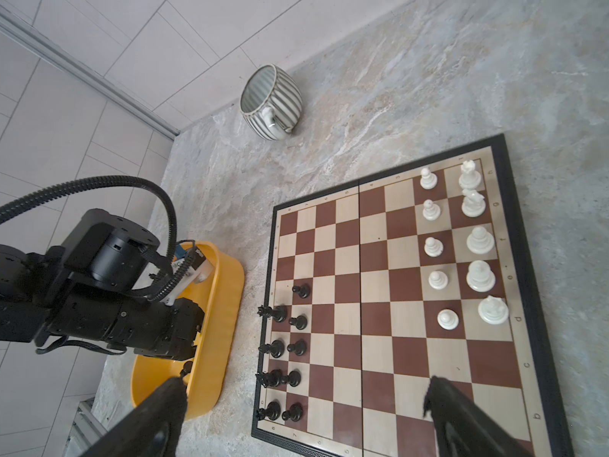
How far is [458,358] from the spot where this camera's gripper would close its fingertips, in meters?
0.18

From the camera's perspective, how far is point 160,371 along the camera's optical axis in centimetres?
41.4

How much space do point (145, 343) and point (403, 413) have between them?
0.29m

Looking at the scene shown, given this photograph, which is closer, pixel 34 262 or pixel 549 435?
pixel 549 435

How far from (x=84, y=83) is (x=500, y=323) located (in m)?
0.95

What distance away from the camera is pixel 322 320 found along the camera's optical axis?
11.52 inches

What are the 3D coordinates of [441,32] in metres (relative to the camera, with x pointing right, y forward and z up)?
(0.179, 0.352, 0.238)

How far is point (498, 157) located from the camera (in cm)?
24.5

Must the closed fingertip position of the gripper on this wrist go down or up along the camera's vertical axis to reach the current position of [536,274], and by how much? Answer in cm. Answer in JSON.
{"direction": "up", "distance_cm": 2.0}

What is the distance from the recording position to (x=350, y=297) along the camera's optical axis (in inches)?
11.13

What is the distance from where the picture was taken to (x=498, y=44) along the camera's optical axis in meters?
0.30

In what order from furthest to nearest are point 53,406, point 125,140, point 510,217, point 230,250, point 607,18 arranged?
point 125,140 > point 53,406 > point 230,250 > point 607,18 > point 510,217

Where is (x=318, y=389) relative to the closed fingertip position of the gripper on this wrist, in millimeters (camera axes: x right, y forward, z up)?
(16, 177, -107)

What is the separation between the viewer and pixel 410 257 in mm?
260

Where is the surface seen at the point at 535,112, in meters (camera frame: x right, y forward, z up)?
(0.223, 0.255, 0.104)

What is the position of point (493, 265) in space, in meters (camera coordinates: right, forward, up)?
(0.162, 0.218, -0.030)

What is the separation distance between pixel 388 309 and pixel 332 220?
0.12 meters

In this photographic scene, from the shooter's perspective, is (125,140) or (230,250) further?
(125,140)

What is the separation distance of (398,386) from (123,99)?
892 mm

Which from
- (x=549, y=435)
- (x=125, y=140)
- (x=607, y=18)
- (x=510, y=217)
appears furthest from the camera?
(x=125, y=140)

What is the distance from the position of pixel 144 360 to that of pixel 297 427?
0.947ft

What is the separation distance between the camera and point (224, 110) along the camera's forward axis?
655 mm

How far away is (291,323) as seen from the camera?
28.8 cm

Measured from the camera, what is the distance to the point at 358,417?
0.774 feet

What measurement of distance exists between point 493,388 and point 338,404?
137 millimetres

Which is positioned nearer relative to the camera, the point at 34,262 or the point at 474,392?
the point at 474,392

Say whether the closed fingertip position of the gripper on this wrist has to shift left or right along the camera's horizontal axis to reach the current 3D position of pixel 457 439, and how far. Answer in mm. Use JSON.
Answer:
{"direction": "right", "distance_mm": 46}
